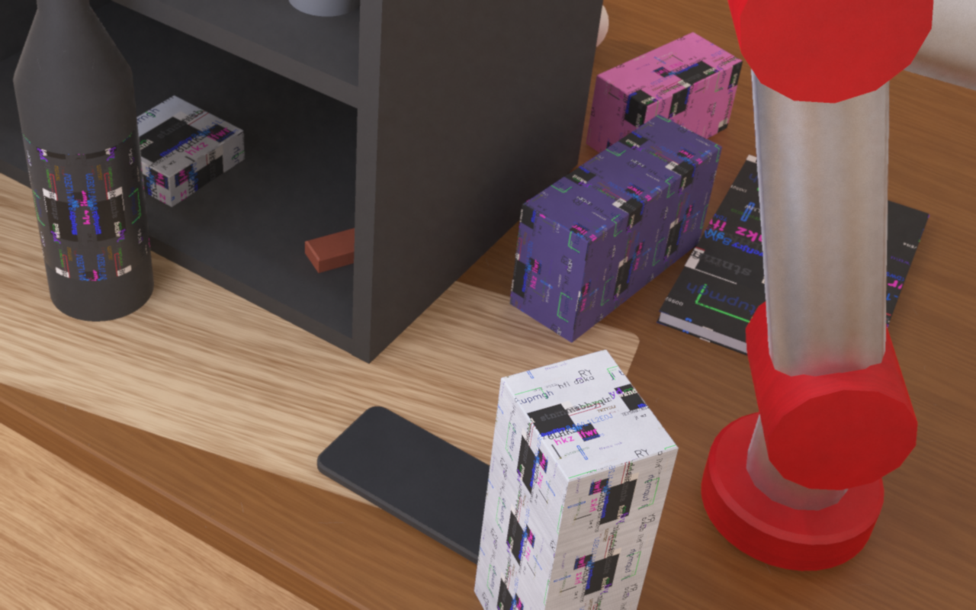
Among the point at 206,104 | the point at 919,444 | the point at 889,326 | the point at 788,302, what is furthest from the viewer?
the point at 206,104

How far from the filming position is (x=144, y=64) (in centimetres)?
123.6

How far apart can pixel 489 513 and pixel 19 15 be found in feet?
2.291

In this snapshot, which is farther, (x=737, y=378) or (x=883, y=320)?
(x=737, y=378)

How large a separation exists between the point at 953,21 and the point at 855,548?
38.0 centimetres

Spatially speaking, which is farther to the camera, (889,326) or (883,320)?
(889,326)

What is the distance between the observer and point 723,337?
1042mm

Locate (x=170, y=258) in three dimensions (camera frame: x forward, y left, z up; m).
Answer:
(1.062, 0.245, 0.036)

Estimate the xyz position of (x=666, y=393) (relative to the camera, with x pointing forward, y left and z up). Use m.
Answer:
(1.003, -0.130, -0.064)

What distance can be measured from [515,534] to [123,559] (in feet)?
4.348

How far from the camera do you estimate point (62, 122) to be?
891 millimetres

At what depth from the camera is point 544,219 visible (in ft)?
3.236

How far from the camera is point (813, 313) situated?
0.772m

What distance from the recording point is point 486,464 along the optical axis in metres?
0.925

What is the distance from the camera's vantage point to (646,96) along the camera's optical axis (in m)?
1.162

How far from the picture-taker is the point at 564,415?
0.715m

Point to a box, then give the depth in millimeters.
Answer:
(612, 226), 985 millimeters

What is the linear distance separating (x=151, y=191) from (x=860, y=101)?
2.006 ft
